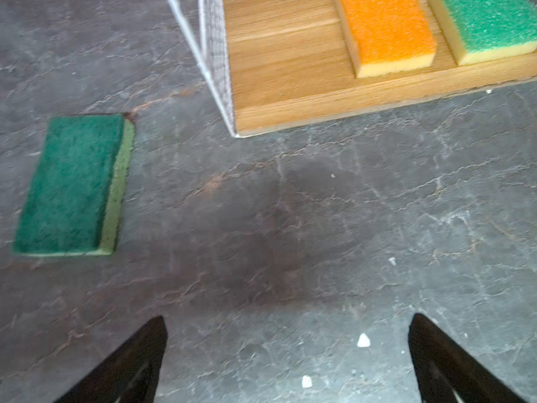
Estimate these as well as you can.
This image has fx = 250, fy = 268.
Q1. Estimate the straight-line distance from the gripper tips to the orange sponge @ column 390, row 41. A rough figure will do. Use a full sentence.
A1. The distance separating the orange sponge @ column 390, row 41 from the fingertips is 227 millimetres.

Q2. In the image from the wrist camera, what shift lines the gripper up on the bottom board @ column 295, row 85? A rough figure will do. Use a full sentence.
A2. The in-plane displacement between the gripper axis and the bottom board @ column 295, row 85 amounts to 11 millimetres to the right and 66 millimetres up.

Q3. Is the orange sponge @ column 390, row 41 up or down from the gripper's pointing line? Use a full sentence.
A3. In gripper coordinates, the vertical direction toward the orange sponge @ column 390, row 41 is up.

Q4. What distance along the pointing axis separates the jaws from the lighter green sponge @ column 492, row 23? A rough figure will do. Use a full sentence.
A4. The axial distance from the jaws to the lighter green sponge @ column 492, row 23 is 187 millimetres.

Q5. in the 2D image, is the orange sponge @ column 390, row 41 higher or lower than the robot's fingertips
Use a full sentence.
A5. The orange sponge @ column 390, row 41 is higher in the 2D image.

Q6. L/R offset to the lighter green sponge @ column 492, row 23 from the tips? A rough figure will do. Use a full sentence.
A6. Taken left-right from the claw, the lighter green sponge @ column 492, row 23 is located 181 millimetres to the right.

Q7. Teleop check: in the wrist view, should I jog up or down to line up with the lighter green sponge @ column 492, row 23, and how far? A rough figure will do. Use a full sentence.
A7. In the wrist camera image, the vertical offset of the lighter green sponge @ column 492, row 23 from the gripper's pointing line is 113 millimetres up.

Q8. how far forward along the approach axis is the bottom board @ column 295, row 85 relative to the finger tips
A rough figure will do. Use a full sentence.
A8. The along-axis distance from the fingertips to the bottom board @ column 295, row 85 works out to 183 millimetres.

